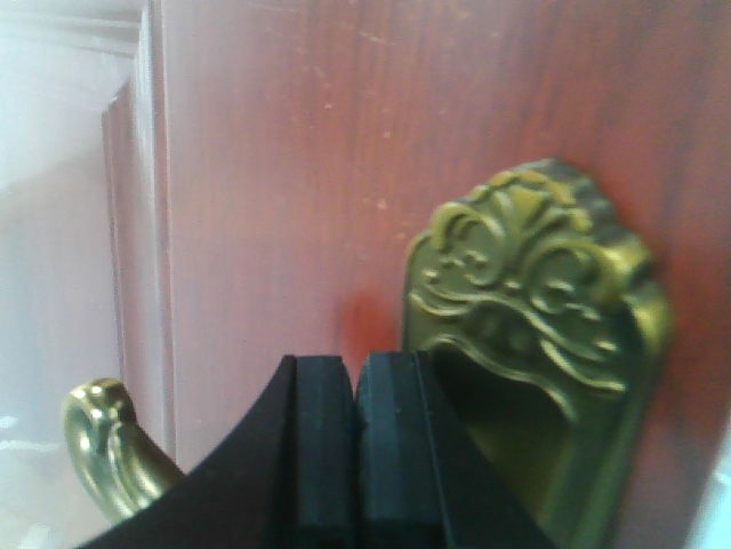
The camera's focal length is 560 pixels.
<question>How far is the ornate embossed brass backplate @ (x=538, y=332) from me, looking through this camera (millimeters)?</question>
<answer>The camera is 110mm from the ornate embossed brass backplate @ (x=538, y=332).</answer>
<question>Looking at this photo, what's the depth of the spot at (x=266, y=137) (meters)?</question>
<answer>0.167m.</answer>
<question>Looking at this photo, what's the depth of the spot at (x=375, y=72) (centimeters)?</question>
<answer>I'd estimate 14.2cm.</answer>
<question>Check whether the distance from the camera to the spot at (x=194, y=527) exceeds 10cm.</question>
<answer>Nope.</answer>
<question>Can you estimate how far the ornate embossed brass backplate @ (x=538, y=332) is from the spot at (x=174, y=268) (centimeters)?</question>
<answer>Best guess: 16.4cm.</answer>
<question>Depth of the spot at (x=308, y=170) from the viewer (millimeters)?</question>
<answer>Roughly 161mm from the viewpoint.</answer>
